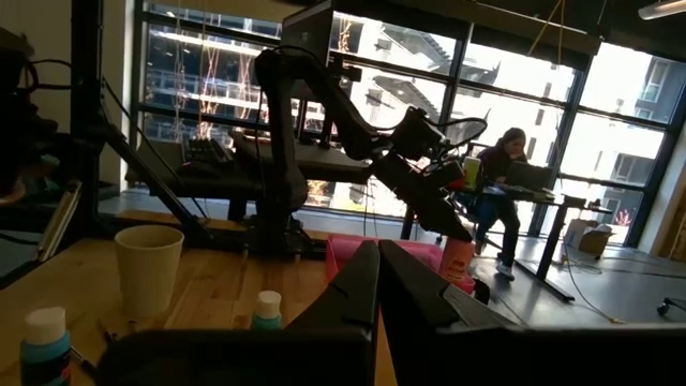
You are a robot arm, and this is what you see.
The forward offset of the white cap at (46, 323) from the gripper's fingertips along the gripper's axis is 142 mm.
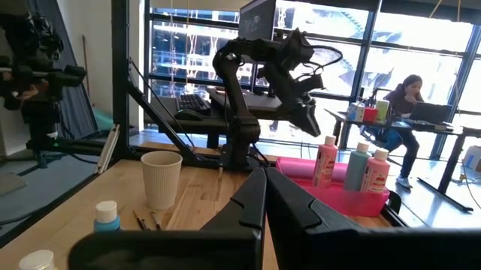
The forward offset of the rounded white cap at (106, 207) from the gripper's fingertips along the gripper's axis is 186 mm.
